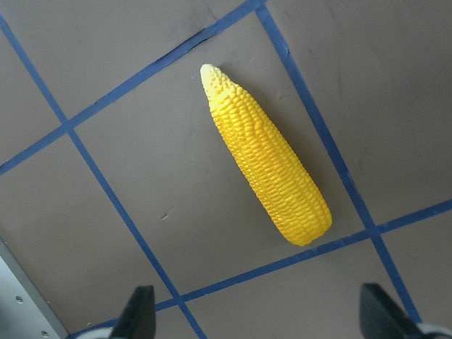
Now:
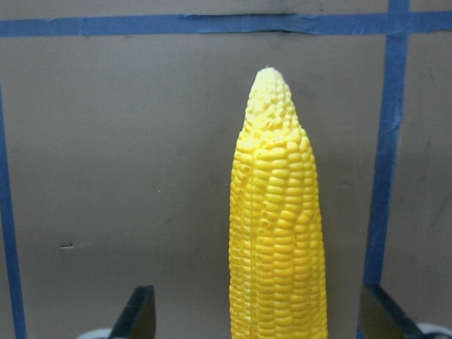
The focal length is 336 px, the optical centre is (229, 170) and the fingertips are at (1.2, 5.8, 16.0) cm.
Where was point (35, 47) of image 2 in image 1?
[93, 122]
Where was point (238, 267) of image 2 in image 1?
[243, 169]
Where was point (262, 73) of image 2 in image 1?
[202, 69]
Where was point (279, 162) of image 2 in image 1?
[230, 106]
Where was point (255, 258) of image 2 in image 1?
[246, 158]
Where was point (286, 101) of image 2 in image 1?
[219, 75]
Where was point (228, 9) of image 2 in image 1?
[171, 46]
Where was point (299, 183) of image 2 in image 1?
[245, 110]
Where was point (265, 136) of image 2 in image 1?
[218, 98]
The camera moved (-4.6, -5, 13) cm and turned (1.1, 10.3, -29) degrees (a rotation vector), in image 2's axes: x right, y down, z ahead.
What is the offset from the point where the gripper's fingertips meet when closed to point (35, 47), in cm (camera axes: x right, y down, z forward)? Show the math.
Match in image 1: (93, 122)
Lens distortion: small
With the camera's turn undone = (93, 122) rotated by (-1.1, -10.3, 29) degrees = (64, 44)
Parallax in x = 64 - 35 = 29 px
Pixels from centre = 64 - 229 = -165 px
Depth = (focal length · move right - pixels from centre · move ahead) / parallax = (336 · (-4.6) - (-165) · 13) / 29 = (-1545.6 - (-2145)) / 29 = 599.4 / 29 = 20.7 cm
Right of the camera = (x - centre x) · depth / focal length = (35 - 229) · 20.7 / 336 = -12.0 cm
Down from the camera = (y - centre y) · depth / focal length = (47 - 170) · 20.7 / 336 = -7.6 cm
Offset = (right, down, depth) - fingertips = (-12.0, -7.6, 20.7) - (1.2, 5.8, 16.0) = (-13.2, -13.4, 4.7) cm
Between the fingers? no
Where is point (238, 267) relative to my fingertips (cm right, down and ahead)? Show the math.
Match in image 1: (243, 169)
Lens distortion: small
With the camera's turn undone = (243, 169) rotated by (-1.1, -10.3, 29) degrees = (182, 167)
Parallax in y = 167 - 267 = -100 px
Pixels from centre = 167 - 170 = -3 px
Depth = (focal length · move down - pixels from centre · move ahead) / parallax = (336 · (-5) - (-3) · 13) / (-100) = (-1680 - (-39)) / (-100) = -1641 / (-100) = 16.4 cm
Right of the camera = (x - centre x) · depth / focal length = (238 - 229) · 16.4 / 336 = 0.4 cm
Down from the camera = (y - centre y) · depth / focal length = (267 - 170) · 16.4 / 336 = 4.7 cm
Offset = (right, down, depth) - fingertips = (0.4, 4.7, 16.4) - (1.2, 5.8, 16.0) = (-0.8, -1.1, 0.4) cm
Between the fingers? maybe
